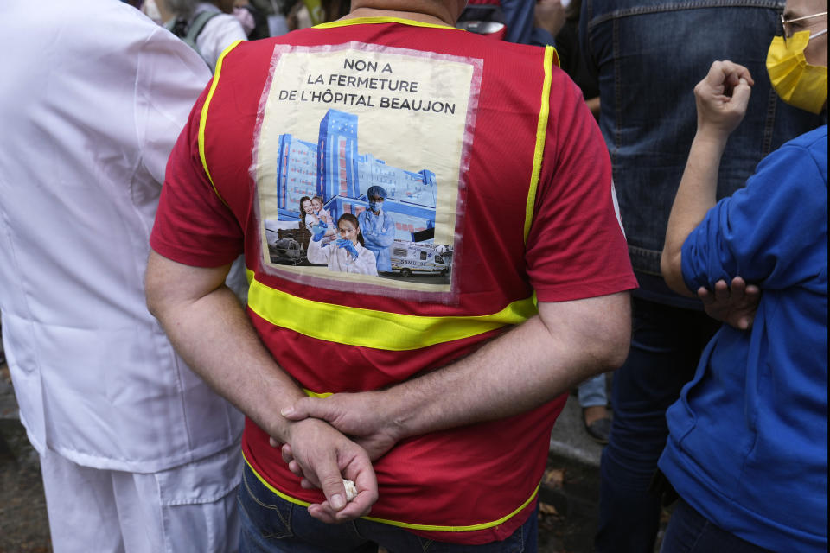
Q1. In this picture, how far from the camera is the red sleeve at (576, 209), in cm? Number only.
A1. 121.3

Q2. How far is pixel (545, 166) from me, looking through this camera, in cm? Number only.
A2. 120.4

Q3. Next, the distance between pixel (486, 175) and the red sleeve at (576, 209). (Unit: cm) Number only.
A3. 10.9

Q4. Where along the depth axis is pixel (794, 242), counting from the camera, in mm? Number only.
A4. 1202

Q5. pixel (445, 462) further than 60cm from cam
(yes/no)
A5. Yes.

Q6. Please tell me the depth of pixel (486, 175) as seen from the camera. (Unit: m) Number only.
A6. 1.209

